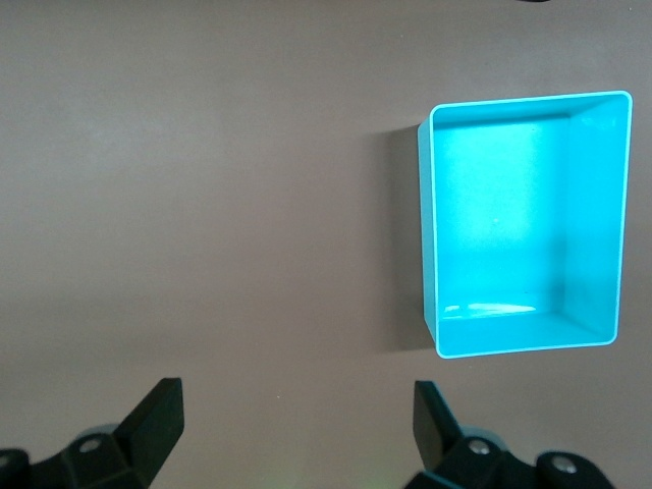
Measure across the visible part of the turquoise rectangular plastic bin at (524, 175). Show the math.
Physical span ≈ 32.5 cm
Edges: (524, 99), (532, 349)
Apparent span = √((532 - 524)² + (349 - 99)²) = 250 px
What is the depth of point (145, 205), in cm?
57.9
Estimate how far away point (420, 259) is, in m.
0.60
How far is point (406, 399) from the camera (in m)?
0.64
